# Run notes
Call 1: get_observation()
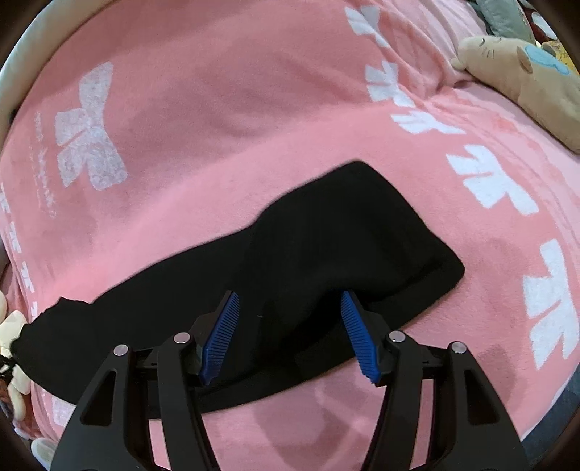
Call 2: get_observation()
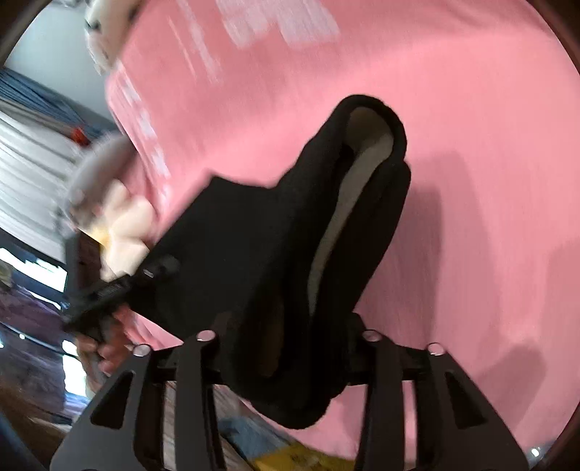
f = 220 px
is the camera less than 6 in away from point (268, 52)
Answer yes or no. no
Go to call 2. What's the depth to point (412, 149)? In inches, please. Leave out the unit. 6.4
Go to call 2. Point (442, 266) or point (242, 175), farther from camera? point (242, 175)
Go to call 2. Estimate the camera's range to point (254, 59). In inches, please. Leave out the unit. 14.1
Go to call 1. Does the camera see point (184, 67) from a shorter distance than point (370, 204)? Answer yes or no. no
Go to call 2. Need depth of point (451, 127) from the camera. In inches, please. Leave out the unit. 5.4
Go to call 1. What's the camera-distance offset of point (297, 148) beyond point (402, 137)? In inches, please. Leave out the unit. 2.0
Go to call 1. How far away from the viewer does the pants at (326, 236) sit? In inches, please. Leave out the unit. 5.7
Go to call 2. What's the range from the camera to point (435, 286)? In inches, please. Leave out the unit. 4.7
